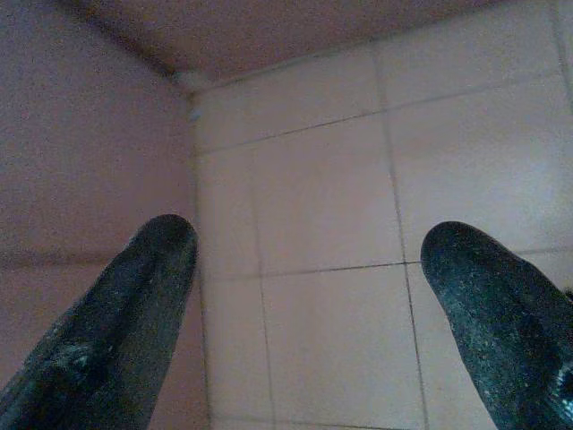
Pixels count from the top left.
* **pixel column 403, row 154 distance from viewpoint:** 0.668 meters
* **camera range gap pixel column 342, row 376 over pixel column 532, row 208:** 0.120 meters
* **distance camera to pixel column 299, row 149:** 0.755 meters
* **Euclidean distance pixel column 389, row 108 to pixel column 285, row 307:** 0.444 meters
